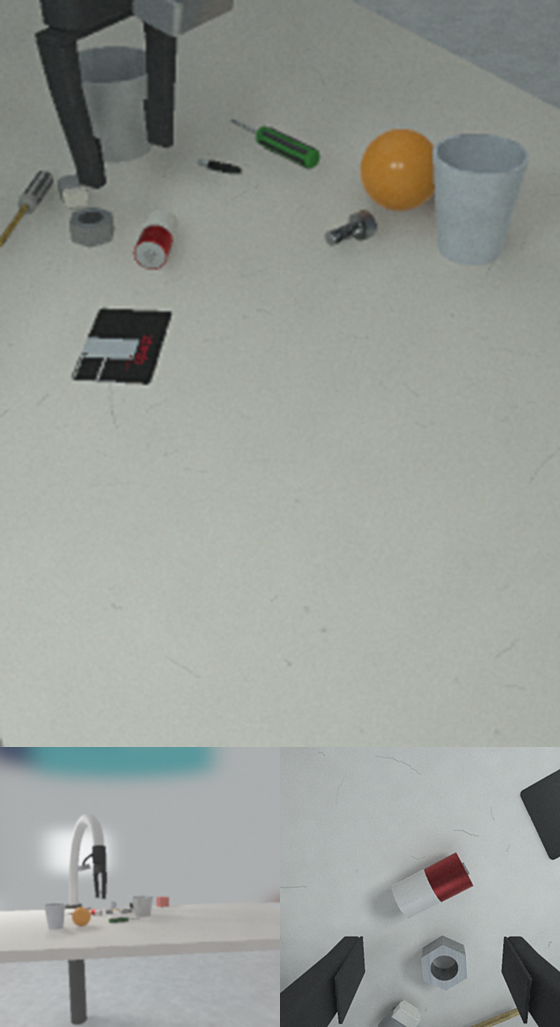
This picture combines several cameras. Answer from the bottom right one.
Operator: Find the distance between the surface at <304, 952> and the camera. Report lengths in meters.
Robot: The camera is 0.222 meters from the surface at <304, 952>.
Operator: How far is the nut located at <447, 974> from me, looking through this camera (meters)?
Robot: Estimated at 0.208 meters.
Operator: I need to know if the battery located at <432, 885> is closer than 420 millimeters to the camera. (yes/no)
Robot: yes
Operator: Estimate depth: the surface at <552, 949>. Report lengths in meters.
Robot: Around 0.207 meters.
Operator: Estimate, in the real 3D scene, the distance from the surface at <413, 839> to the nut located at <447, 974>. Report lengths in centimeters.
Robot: I'd say 10.5 centimeters.
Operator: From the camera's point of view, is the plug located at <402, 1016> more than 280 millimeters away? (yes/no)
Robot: no
